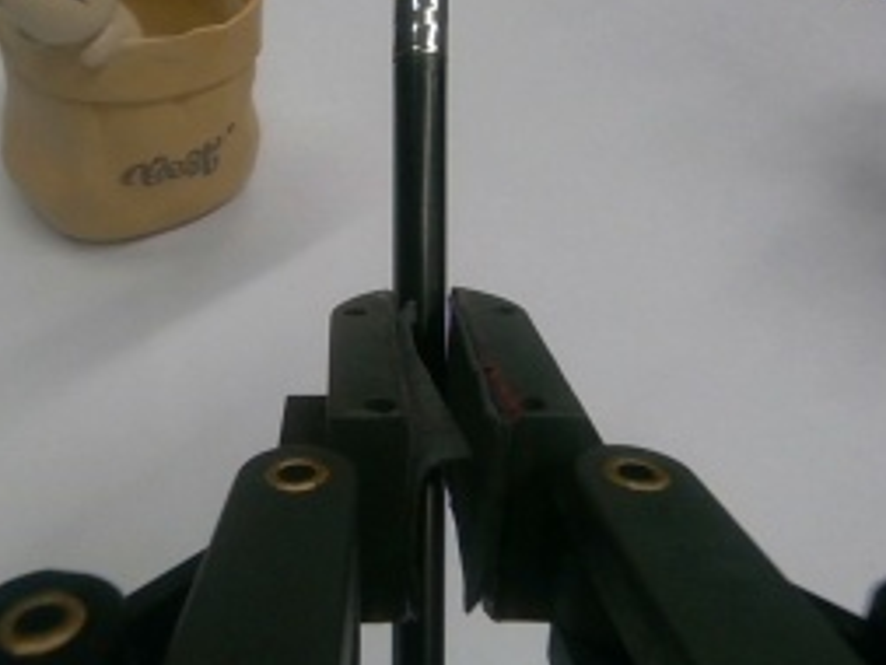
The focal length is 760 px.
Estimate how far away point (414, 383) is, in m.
0.092
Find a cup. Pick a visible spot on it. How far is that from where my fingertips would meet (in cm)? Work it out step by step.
Where the fingertips would meet: pixel (417, 362), depth ≈ 11.2 cm
Cup: pixel (131, 85), depth ≈ 20.7 cm
Ahead = object depth − fingertip depth = 20.7 − 11.2 = 9.5 cm
Right of the fingertips ≈ -6.9 cm
Down from the fingertips ≈ -7.0 cm
Total distance = √(ahead² + right² + down²) = √(9.5² + (-6.9)² + (-7.0)²) = 13.7 cm
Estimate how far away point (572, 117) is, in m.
0.340
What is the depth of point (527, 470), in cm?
7.9
